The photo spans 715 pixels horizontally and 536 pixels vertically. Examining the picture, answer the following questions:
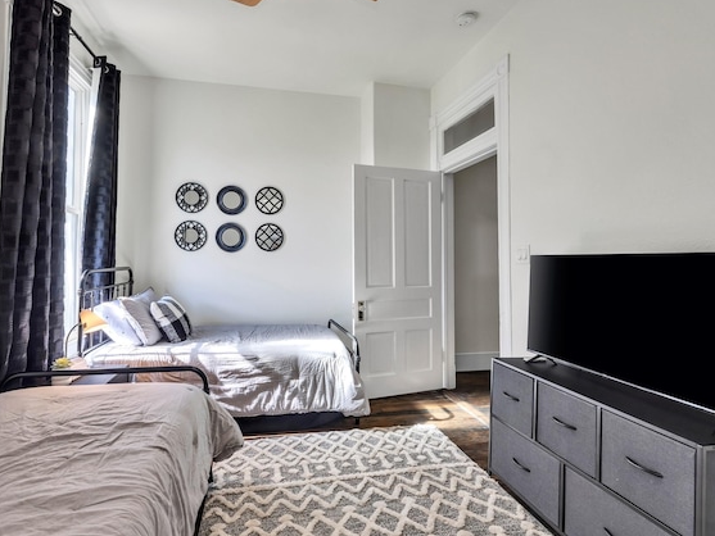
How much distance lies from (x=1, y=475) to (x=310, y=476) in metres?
1.53

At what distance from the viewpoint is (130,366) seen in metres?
2.63

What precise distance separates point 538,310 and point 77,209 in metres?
3.36

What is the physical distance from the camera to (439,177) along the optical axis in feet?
12.7

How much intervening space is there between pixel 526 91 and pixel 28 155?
2.94 m

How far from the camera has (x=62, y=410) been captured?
155 cm

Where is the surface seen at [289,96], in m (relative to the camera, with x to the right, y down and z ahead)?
(-0.72, -1.82, 4.19)

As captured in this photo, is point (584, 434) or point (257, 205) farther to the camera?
point (257, 205)

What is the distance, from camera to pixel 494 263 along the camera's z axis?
15.1ft

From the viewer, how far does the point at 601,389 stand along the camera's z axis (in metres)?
1.78

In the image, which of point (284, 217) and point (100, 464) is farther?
point (284, 217)

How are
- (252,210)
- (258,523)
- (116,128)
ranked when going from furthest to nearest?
1. (252,210)
2. (116,128)
3. (258,523)

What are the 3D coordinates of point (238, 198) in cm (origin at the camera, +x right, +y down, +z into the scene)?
(-123, -72, 404)

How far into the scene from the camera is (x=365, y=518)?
193 centimetres

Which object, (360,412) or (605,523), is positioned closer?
(605,523)

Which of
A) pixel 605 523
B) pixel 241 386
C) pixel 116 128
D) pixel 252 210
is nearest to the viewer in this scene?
pixel 605 523

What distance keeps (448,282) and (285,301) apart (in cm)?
167

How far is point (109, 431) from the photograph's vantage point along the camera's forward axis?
1397mm

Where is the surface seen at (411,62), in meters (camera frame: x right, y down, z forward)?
(0.48, -1.83, 3.55)

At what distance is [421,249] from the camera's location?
3826 mm

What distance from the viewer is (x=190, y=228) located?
12.9 ft

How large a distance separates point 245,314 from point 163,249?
1.03 metres

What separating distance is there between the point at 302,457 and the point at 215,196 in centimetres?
265
